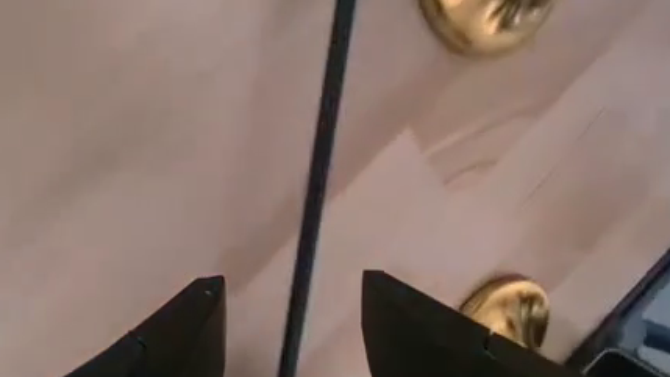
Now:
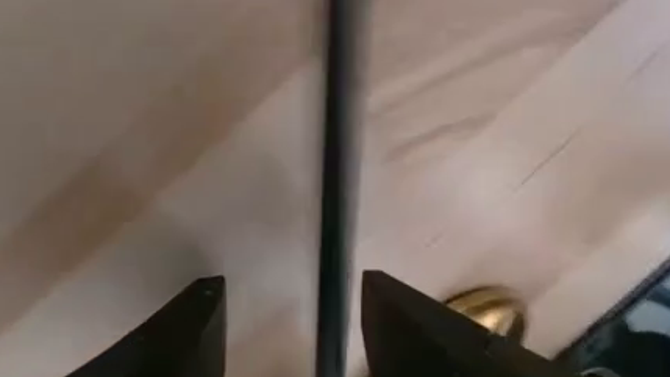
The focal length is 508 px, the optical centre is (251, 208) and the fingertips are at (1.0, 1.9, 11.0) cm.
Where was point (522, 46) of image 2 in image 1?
[511, 118]
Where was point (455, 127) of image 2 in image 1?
[477, 167]
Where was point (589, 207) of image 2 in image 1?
[574, 222]
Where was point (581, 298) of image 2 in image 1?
[588, 294]
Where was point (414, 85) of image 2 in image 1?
[452, 142]
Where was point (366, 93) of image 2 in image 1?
[426, 147]
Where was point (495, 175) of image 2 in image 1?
[506, 198]
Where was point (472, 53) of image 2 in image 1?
[481, 125]
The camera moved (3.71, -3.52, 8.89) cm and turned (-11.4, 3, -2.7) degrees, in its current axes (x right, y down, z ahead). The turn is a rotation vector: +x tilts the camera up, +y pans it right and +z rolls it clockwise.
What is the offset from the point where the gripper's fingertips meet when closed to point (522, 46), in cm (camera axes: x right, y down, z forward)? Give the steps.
In image 1: (511, 118)
Lens distortion: small, but the shift is too small to rely on once the turn is undone
Estimated depth ≈ 11.0 cm
Right of the camera = (x - centre x) × depth / focal length = (522 - 251) × 11.0 / 508 = 5.9 cm
Down from the camera = (y - centre y) × depth / focal length = (46 - 208) × 11.0 / 508 = -3.5 cm
Offset = (right, down, depth) - fingertips = (5.9, -3.5, 11.0) - (1.0, 1.9, 11.0) = (4.9, -5.4, 0.0) cm
Between the fingers? no
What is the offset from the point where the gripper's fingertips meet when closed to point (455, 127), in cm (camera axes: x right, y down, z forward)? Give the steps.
In image 1: (477, 167)
Lens distortion: small
With the camera's turn undone = (477, 167) rotated by (11.4, -3, 2.7) degrees = (457, 75)
Shift in y = 75 - 127 = -52 px
Pixels from centre = 75 - 208 = -133 px
Depth = (focal length × move down - pixels from centre × move ahead) / shift = (508 × (-3.52) - (-133) × 8.89) / (-52) = (-1788.16 - (-1182.37)) / (-52) = -605.79 / (-52) = 11.6 cm
Right of the camera = (x - centre x) × depth / focal length = (455 - 251) × 11.6 / 508 = 4.7 cm
Down from the camera = (y - centre y) × depth / focal length = (127 - 208) × 11.6 / 508 = -1.8 cm
Offset = (right, down, depth) - fingertips = (4.7, -1.8, 11.6) - (1.0, 1.9, 11.0) = (3.7, -3.7, 0.6) cm
Between the fingers? no
